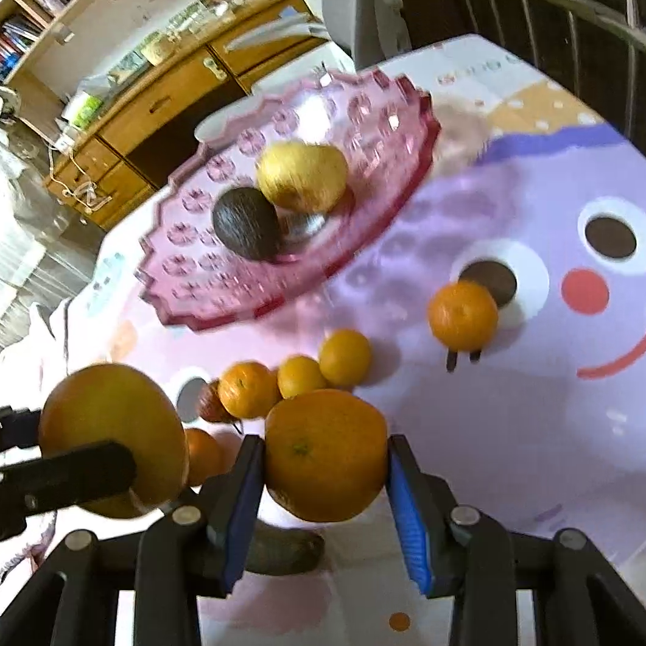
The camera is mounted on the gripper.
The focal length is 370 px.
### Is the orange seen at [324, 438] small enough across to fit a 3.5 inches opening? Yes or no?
yes

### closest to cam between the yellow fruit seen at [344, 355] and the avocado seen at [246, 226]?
the yellow fruit

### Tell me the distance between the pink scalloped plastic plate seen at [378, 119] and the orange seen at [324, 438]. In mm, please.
283 millimetres

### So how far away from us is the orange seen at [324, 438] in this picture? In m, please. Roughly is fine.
0.11 metres

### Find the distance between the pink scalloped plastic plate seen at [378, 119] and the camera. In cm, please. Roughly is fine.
28 centimetres

